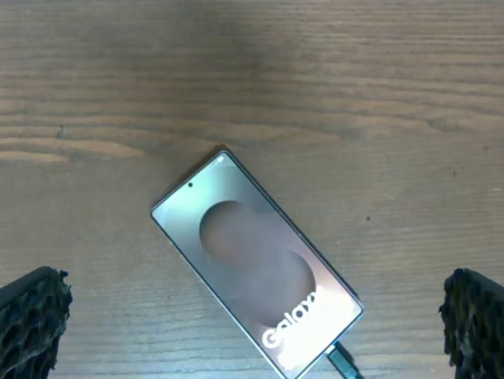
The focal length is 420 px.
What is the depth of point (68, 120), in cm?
33.9
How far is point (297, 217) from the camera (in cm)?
33.3
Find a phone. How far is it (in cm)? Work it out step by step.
Pixel: (292, 305)
Edges: (183, 180), (328, 347)
Size in pixels = √((328 - 183)² + (347 - 180)²) = 221 px
Real size ≈ 16.2 cm
Depth = focal length · real size / size in pixels = 420 · 16.2 / 221 = 30.8 cm
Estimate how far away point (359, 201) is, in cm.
34.0
